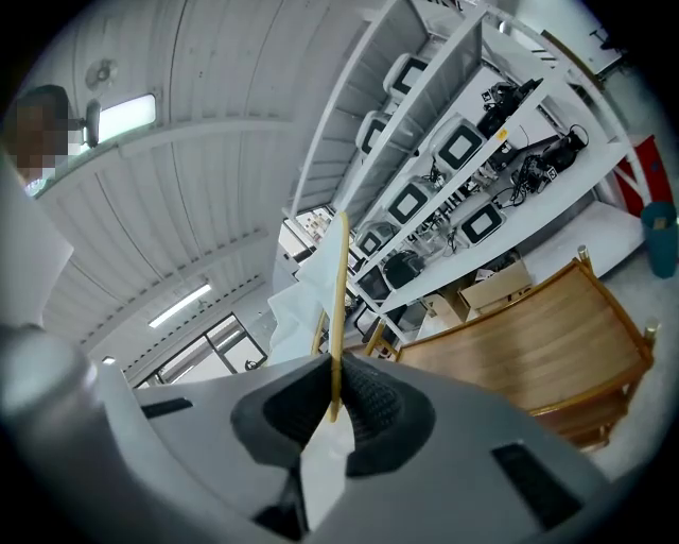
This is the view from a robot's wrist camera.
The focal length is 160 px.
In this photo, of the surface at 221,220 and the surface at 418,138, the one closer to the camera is the surface at 418,138.
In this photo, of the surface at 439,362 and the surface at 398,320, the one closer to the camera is the surface at 439,362.
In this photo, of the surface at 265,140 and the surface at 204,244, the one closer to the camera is the surface at 265,140.
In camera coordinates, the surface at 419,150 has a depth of 1.03 m.
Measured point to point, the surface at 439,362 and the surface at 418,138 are 1.44 m apart.
